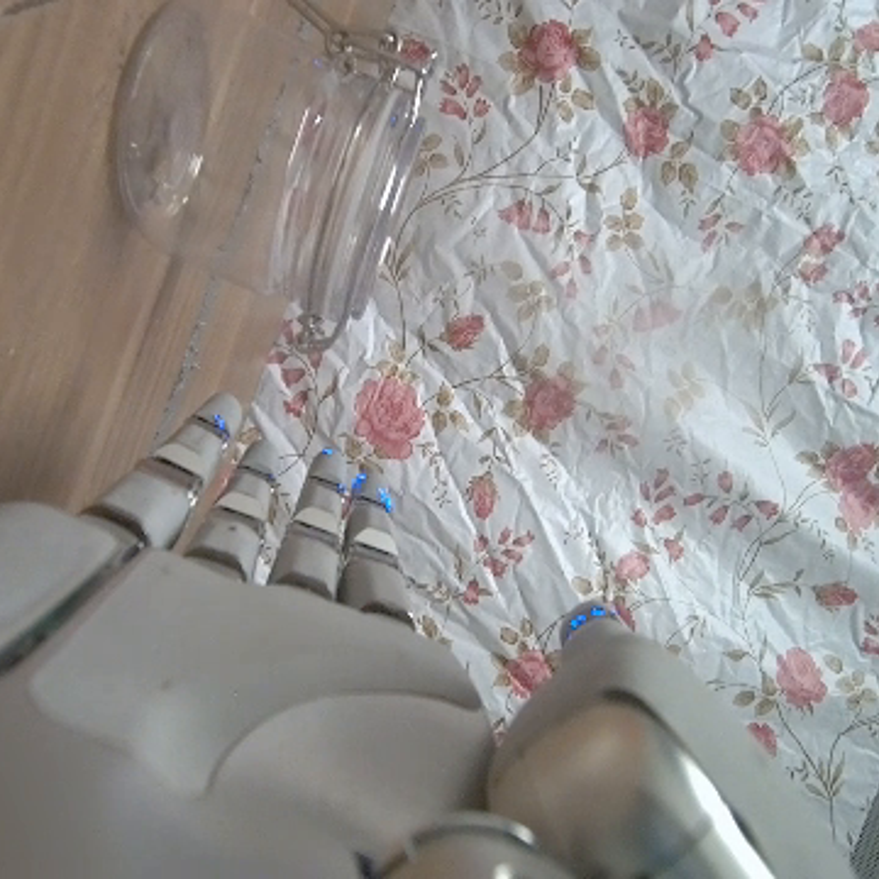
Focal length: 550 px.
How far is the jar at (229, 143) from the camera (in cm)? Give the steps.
Actual span ~ 8.9 cm
Edges: (121, 100), (397, 211)
Apparent span = sqrt((397 - 121)**2 + (211 - 100)**2) = 297 px
Depth = focal length * actual span / apparent span = 550 * 8.9 / 297 = 16.5 cm
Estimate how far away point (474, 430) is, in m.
0.594
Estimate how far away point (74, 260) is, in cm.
17.0
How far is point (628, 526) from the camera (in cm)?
60.7
